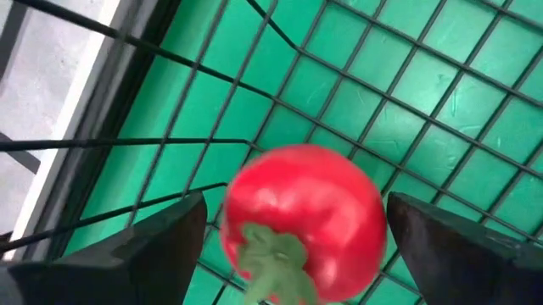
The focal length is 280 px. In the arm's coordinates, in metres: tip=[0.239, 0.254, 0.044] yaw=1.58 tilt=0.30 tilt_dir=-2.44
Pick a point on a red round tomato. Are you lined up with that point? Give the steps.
Red round tomato: pixel (302, 221)
Going straight down, the gripper lands at: (299, 203)
Offset right in the image ≈ 0.004 m
Offset up in the image ≈ 0.002 m
Image right, in the arm's axes = (cos(yaw), sin(yaw)) = (cos(1.58), sin(1.58)) = (-0.009, 1.000)
Image up, in the arm's axes = (-sin(yaw), cos(yaw)) = (-1.000, -0.009)
Move = offset right · image right + offset up · image up = 0.004 · (-0.009, 1.000) + 0.002 · (-1.000, -0.009) = (-0.002, 0.004) m
Goal = tip + move = (0.239, 0.254) + (-0.002, 0.004) = (0.237, 0.258) m
Length of the move = √((-0.002)² + 0.004²) = 0.004 m
Lined up (within 0.02 m)? 0.004 < 0.02, so yes
